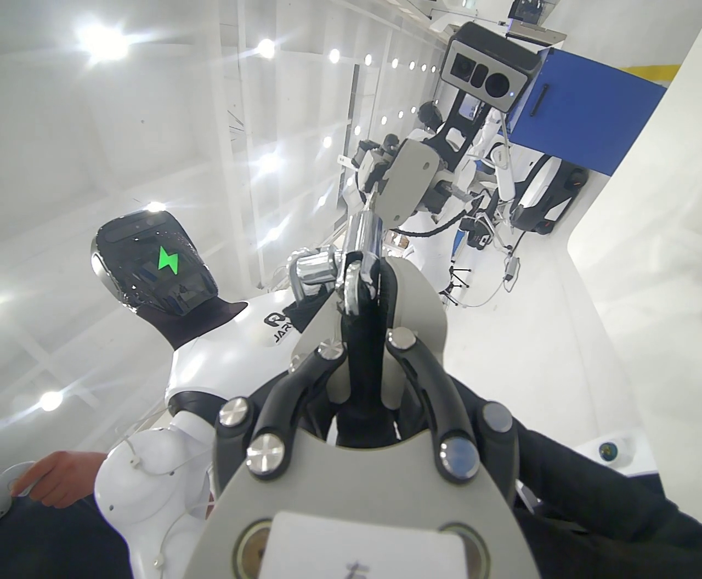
Input: Roughly how far is the point at [270, 163] from the point at [584, 394] in the actual scene, in cm? Digits only.
Output: 481
Input: Given 170 centimeters, is the point at [174, 205] nearer the camera than that?
Output: No.
Input: Tell me the distance from the viewpoint to the point at [586, 137]. Answer in cm. Digits only.
Output: 122
Input: What's the depth of the point at [584, 394] in this frame, in cm? Digits only.
Output: 123
Input: Which of the two, the point at [144, 185] or the point at [346, 69], is further from the camera?
Output: point at [346, 69]
Input: What distance separates the point at [270, 163] from the camera, in cm? Digits only.
Output: 439
